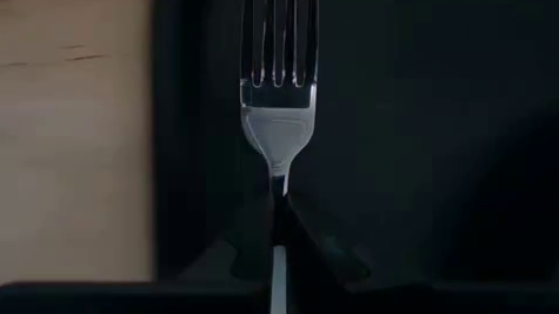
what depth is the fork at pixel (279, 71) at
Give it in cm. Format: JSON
{"value_cm": 10.7}
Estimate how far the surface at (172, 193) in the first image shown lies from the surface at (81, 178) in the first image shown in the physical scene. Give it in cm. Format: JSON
{"value_cm": 3.6}
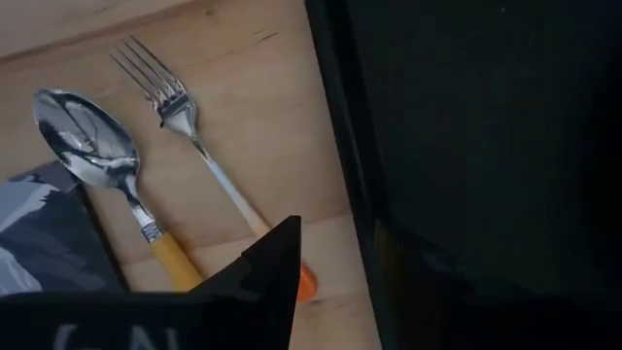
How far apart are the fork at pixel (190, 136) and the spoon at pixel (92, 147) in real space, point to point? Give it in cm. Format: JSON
{"value_cm": 5.4}
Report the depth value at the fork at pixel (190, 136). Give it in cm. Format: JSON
{"value_cm": 17.5}
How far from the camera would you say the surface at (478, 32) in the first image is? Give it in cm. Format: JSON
{"value_cm": 18.2}
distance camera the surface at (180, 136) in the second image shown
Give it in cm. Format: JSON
{"value_cm": 17.6}
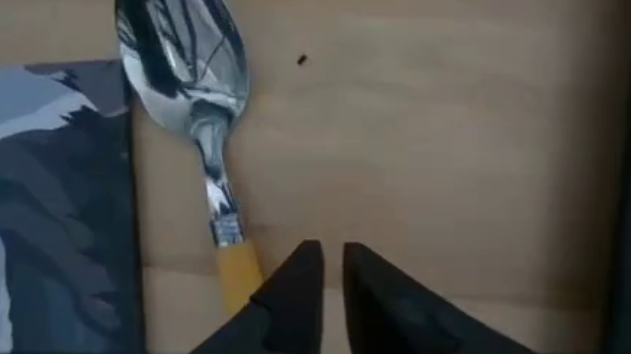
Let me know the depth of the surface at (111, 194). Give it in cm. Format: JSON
{"value_cm": 15.6}
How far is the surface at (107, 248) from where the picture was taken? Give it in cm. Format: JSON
{"value_cm": 15.7}
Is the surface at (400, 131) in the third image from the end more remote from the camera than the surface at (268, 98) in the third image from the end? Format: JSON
{"value": true}
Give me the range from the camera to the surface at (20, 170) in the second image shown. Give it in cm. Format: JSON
{"value_cm": 17.8}
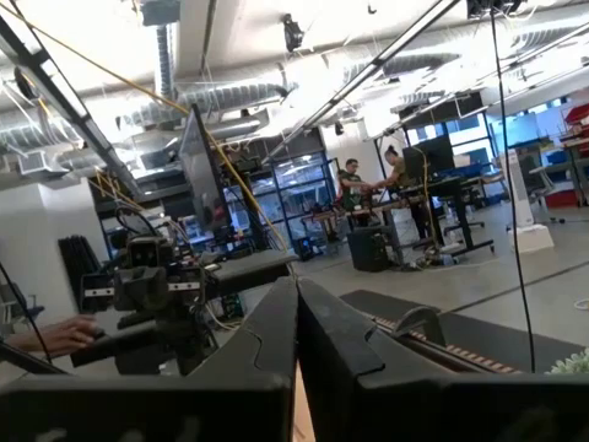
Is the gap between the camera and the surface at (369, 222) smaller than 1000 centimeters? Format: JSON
{"value": true}
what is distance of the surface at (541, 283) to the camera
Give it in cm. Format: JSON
{"value_cm": 336.4}
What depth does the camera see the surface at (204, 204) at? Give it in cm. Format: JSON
{"value_cm": 138.6}
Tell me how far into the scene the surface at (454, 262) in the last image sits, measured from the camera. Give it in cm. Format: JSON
{"value_cm": 463.7}
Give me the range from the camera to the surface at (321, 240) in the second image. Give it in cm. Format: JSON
{"value_cm": 18.1}
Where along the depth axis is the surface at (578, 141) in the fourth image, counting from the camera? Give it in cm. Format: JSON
{"value_cm": 526.3}
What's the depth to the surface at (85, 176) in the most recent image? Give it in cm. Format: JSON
{"value_cm": 527.9}
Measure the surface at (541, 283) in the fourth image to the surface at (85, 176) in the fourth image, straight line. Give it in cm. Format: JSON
{"value_cm": 538.0}
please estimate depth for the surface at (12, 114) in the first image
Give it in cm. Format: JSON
{"value_cm": 12.5}
